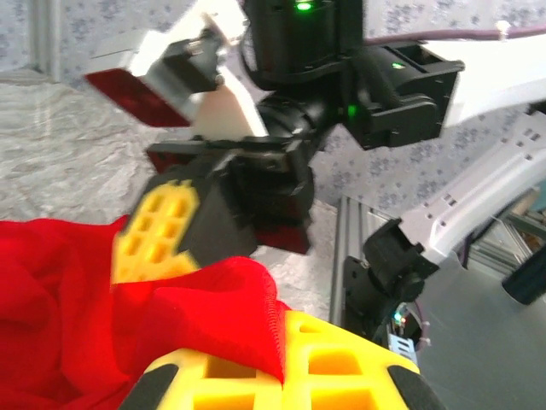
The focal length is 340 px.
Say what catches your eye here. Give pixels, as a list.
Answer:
- red cloth (230, 307)

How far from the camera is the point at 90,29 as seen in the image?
2.260 ft

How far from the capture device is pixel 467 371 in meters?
0.49

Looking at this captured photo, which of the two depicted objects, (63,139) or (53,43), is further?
(53,43)

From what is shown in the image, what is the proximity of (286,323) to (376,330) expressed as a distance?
1.445 ft

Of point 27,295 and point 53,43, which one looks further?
point 53,43

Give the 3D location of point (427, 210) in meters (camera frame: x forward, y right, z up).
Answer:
(0.407, 0.184, -0.006)

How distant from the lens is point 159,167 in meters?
0.21

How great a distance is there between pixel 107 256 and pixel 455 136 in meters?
0.65

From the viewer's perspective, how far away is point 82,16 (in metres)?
0.68

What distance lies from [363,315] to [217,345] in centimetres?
45.0

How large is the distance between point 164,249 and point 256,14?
0.14 meters

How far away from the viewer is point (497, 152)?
37.3cm

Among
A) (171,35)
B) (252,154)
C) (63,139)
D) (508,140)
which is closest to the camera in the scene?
(171,35)

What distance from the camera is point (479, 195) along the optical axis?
375mm

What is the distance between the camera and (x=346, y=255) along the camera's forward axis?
0.60 meters

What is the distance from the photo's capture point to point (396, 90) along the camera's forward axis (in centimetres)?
22.8

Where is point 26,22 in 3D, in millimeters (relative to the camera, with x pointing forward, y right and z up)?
(669, -505, 369)
